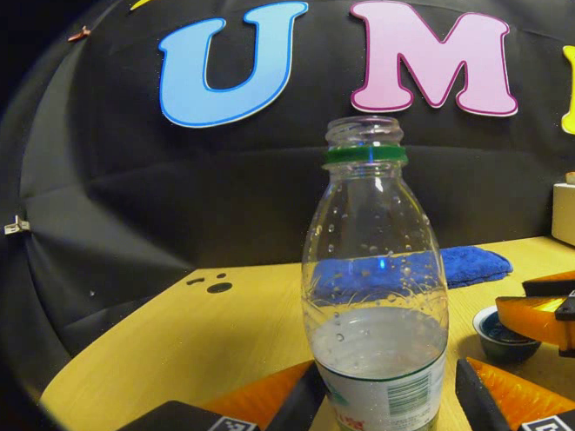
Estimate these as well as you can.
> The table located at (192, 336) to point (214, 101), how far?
18 inches
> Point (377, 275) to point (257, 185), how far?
19 inches
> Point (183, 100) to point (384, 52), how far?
16 inches
